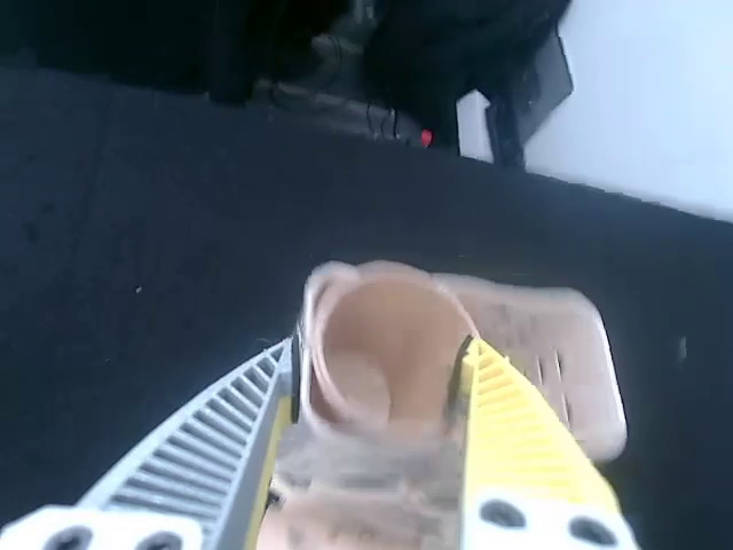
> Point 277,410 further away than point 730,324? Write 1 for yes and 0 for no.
0
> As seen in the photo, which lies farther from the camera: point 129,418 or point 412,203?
point 412,203
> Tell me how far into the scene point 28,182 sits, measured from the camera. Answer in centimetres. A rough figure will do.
39
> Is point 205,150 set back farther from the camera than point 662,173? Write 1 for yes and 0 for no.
0
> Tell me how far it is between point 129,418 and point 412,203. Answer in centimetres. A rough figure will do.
28
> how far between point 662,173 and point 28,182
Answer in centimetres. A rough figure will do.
96
